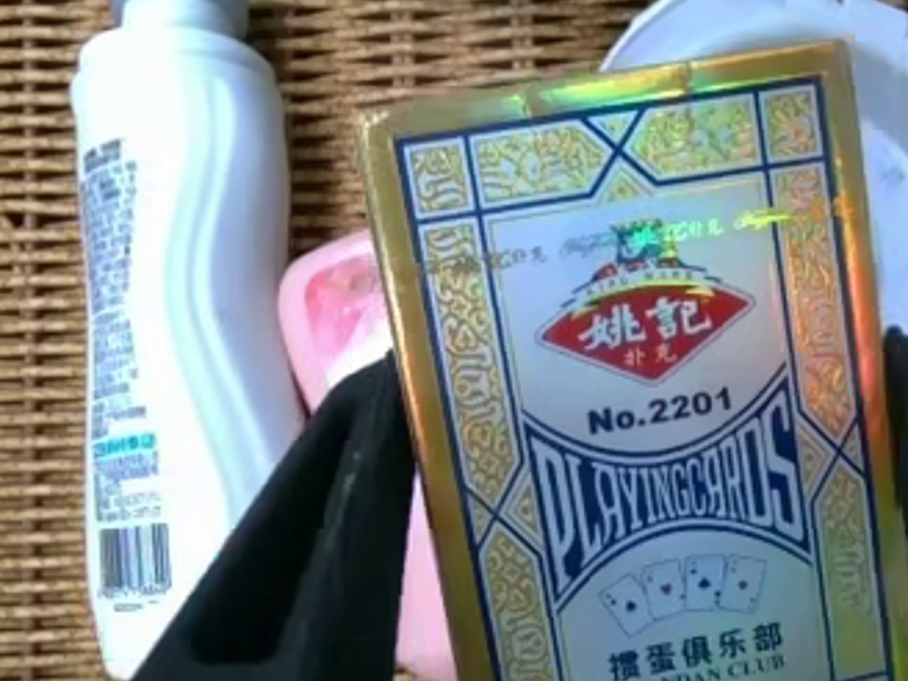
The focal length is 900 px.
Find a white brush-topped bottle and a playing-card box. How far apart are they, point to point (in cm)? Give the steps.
White brush-topped bottle: at (192, 408), depth: about 15.9 cm
Playing-card box: at (624, 231), depth: about 10.8 cm
Offset in the image plane: about 7.7 cm
Depth offset = 15.9 - 10.8 = 5.1 cm
Total distance = sqrt(offset in the image plane^2 + depth offset^2) = sqrt(7.7^2 + 5.1^2) = 9.2 cm
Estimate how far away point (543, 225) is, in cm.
10.7
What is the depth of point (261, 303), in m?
0.168
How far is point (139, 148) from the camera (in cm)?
16.5
